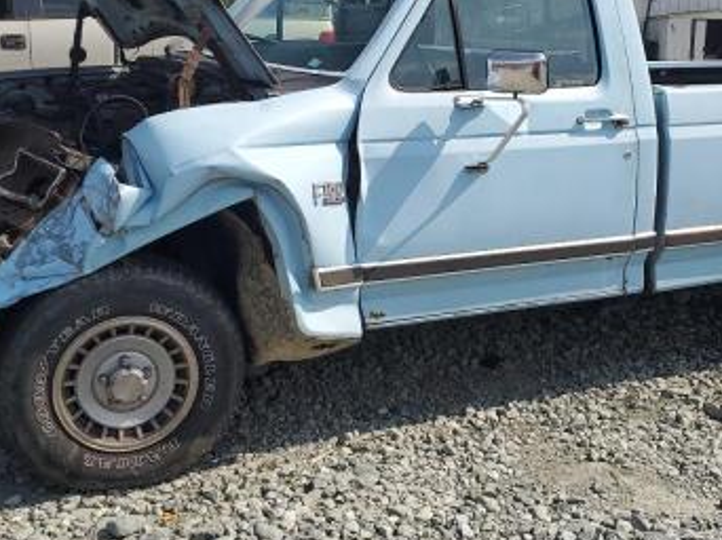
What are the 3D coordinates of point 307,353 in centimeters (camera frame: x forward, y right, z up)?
(432, -20, -32)

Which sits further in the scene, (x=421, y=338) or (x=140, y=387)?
(x=421, y=338)

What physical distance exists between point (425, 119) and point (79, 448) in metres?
1.73

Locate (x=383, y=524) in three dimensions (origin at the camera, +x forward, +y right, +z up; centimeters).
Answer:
(395, 8, -88)

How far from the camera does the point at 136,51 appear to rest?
5.04 metres

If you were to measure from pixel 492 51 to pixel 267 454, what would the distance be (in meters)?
1.87

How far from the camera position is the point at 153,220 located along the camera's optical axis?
3.91m

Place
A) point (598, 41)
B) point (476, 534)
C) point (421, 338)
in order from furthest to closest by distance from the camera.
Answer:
point (421, 338) → point (598, 41) → point (476, 534)

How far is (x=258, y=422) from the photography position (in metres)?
4.81

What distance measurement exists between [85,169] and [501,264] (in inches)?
64.7

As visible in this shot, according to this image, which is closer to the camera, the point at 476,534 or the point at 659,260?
the point at 476,534

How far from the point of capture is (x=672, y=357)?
18.5 ft

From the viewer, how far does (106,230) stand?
154 inches

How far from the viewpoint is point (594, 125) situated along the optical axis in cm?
453

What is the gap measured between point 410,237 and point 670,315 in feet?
8.29

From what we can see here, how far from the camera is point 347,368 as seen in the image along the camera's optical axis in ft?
17.6

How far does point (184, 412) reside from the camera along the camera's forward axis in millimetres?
4162

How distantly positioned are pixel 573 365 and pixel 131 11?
2669 millimetres

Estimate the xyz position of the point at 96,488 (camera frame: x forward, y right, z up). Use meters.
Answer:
(4.15, -0.94, -0.78)

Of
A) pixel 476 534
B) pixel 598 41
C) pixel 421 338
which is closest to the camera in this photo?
pixel 476 534

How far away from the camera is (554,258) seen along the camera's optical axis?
456 cm

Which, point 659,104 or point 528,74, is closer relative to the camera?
point 528,74

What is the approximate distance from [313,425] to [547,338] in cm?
156
